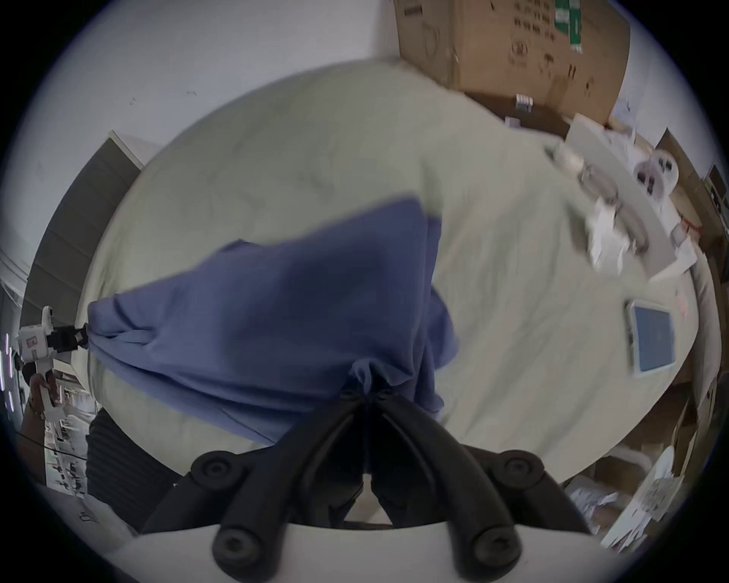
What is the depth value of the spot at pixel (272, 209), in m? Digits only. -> 0.200
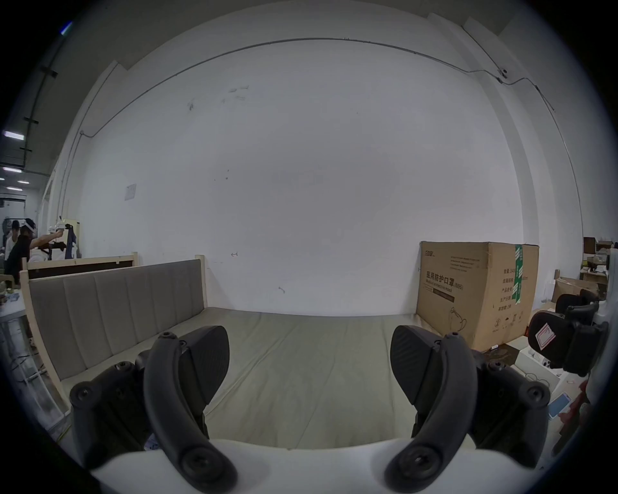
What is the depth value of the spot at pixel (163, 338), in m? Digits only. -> 0.059
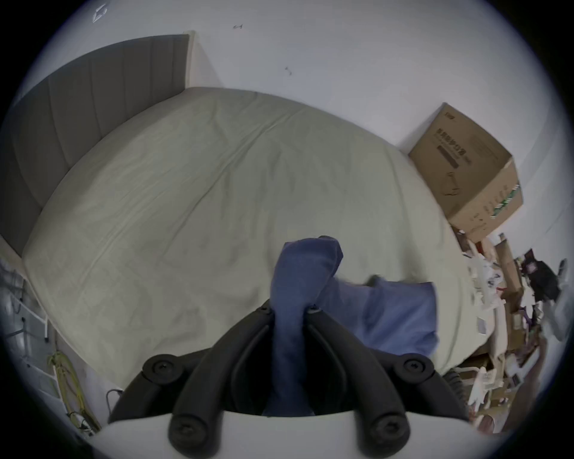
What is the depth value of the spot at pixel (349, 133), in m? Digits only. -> 0.716
